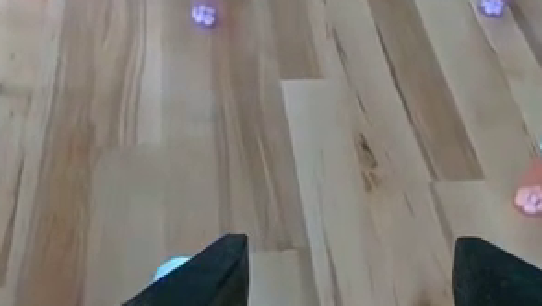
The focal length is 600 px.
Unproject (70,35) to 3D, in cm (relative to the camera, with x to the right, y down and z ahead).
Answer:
(-15.3, -9.0, 47.0)

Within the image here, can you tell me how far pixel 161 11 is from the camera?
0.496 m

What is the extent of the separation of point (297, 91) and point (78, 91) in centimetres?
15.8

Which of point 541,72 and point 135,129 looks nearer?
point 135,129

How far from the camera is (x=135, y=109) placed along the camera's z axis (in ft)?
1.409

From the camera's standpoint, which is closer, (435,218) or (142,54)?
(435,218)

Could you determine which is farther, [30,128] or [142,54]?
[142,54]

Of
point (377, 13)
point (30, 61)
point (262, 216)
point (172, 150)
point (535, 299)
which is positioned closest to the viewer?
point (535, 299)

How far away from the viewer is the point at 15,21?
0.477 meters

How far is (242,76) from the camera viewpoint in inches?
17.95

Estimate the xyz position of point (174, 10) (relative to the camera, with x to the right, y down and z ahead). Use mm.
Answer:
(-79, -117, 497)

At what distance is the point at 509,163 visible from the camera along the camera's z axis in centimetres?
42.1

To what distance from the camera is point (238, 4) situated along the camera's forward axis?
50.8 cm

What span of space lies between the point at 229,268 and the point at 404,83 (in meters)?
0.397

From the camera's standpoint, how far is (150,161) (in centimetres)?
40.3

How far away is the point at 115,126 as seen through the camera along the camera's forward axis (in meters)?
0.419

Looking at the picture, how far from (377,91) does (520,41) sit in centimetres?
15.2

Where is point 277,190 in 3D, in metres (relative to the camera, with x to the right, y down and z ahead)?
(0.005, 0.025, 0.394)

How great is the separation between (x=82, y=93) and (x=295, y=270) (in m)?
0.203

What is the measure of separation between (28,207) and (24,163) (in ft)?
0.115

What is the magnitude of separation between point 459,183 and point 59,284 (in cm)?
26.4

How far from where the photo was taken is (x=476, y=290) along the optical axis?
9.3 cm

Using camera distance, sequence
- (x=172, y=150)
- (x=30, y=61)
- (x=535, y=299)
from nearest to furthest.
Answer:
(x=535, y=299) → (x=172, y=150) → (x=30, y=61)
